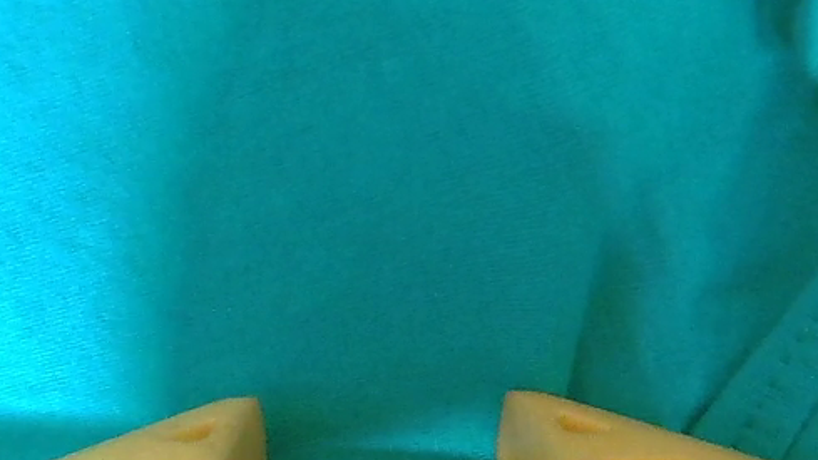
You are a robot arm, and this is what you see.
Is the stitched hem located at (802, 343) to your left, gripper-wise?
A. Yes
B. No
B
